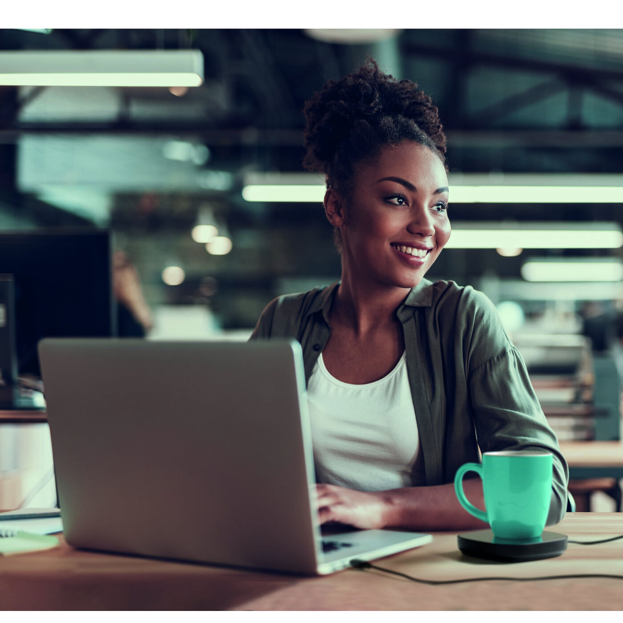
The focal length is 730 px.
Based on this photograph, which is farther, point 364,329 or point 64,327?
point 64,327

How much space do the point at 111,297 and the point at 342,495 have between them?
4.62 feet

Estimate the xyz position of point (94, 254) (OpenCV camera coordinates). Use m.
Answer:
(-0.65, -0.17, 2.17)

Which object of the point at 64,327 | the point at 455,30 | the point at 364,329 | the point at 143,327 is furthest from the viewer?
the point at 455,30

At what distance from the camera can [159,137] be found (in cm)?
800

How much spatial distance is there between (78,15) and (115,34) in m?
4.11

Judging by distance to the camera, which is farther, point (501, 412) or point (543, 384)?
point (543, 384)

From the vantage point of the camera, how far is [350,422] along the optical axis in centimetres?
130

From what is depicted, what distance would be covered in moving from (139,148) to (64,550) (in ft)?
25.2

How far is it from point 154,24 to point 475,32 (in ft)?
16.9

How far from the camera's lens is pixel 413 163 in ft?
4.32

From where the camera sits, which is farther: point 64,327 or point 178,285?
point 178,285

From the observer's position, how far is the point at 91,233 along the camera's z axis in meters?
2.19

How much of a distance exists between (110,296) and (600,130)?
6.41 metres

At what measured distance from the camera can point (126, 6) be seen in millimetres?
1869

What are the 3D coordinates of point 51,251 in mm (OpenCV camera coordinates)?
(-773, -178, 2158)

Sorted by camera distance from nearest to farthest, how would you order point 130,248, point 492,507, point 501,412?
point 492,507
point 501,412
point 130,248

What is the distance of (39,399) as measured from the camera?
2.54 m

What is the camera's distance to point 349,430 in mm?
1294

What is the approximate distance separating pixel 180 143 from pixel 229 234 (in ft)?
3.77

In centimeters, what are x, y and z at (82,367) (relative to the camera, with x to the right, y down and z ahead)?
(-27, 7, 87)

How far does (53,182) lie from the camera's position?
7949mm

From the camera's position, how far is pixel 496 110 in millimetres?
7465
